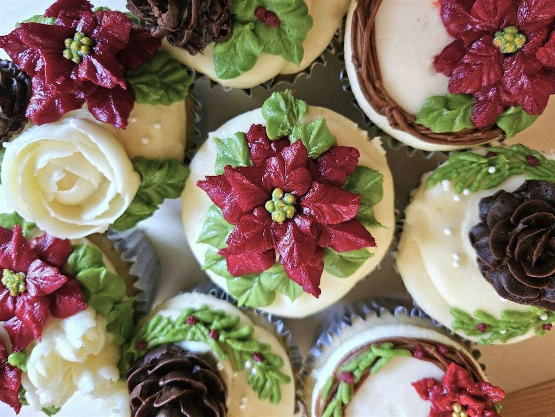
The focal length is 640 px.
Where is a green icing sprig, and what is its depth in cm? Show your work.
Pixel: (218, 342)
Edge pixels: (144, 324), (290, 377)
Apparent size = √((290 − 144)² + (377 − 324)²) = 155 px
Actual size ≈ 5.7 cm
Depth = focal length × actual size ÷ apparent size = 640 × 5.7 ÷ 155 = 23.5 cm
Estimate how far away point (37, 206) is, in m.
0.209
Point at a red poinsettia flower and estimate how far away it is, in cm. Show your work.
Pixel: (288, 208)
Edge pixels: (199, 181), (375, 243)
Apparent size = √((375 − 199)² + (243 − 181)²) = 187 px
Actual size ≈ 5.7 cm
Depth = focal length × actual size ÷ apparent size = 640 × 5.7 ÷ 187 = 19.5 cm
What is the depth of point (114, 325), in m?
0.231
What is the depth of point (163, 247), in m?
0.285
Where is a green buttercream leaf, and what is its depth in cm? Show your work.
Pixel: (153, 189)
Edge pixels: (119, 230), (177, 160)
Apparent size = √((177 − 119)² + (230 − 160)²) = 91 px
Actual size ≈ 3.3 cm
Depth = focal length × actual size ÷ apparent size = 640 × 3.3 ÷ 91 = 23.2 cm
